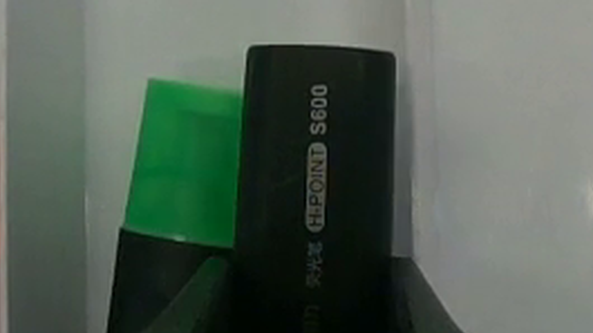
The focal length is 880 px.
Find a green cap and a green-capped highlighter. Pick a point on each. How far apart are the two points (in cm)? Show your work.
Green cap: pixel (189, 146), depth ≈ 17.9 cm
Green-capped highlighter: pixel (177, 224), depth ≈ 17.7 cm
Offset across the image ≈ 1.6 cm
Depth offset = 17.9 - 17.7 = 0.2 cm
Straight-line distance = sqrt(offset across the image^2 + depth offset^2) = sqrt(1.6^2 + 0.2^2) = 1.6 cm
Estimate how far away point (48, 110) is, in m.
0.19
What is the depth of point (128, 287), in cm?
17.7
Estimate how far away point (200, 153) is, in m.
0.18
